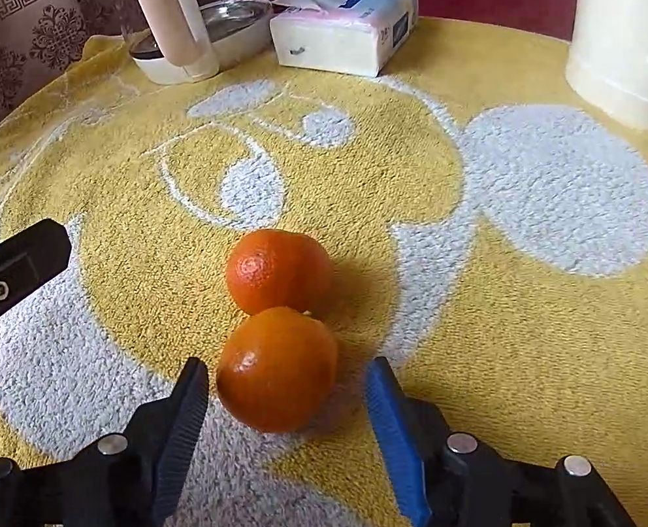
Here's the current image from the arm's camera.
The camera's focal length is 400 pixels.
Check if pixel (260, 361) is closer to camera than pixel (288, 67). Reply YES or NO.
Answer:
YES
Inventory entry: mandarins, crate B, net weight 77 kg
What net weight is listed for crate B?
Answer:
77 kg
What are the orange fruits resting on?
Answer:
They are resting on the yellow and white cloth.
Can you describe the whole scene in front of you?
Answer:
A yellow cloth with a white cartoon-like design covers the surface, and two orange fruits rest near the middle of it. My black gripper fingers reach in from the bottom, one of them with a blue inner pad. Toward the back there are a few containers and a white package with some blue on it.
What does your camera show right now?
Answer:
Two orange citrus fruits sit close together on a yellow and white cloth, with my black gripper fingers on either side of the nearer one.
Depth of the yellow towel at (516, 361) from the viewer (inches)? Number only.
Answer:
5.4
